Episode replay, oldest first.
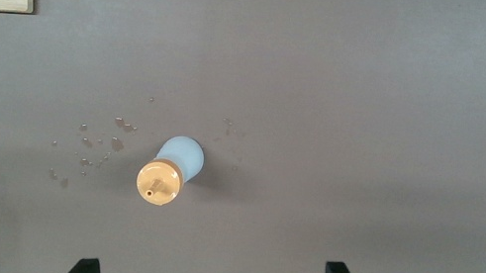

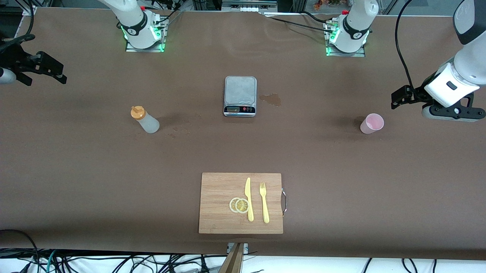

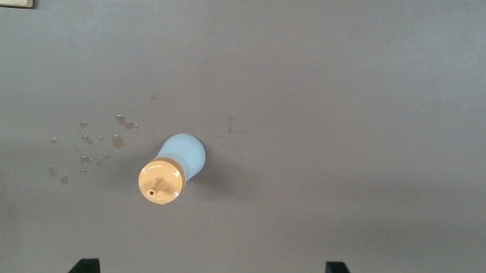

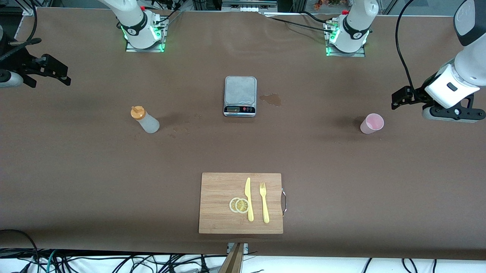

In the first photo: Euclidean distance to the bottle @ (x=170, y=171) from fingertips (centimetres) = 30.3
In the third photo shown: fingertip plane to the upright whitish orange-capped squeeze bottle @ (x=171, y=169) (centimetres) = 28.6
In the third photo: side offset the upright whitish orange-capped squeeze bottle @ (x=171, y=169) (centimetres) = 6.8 left
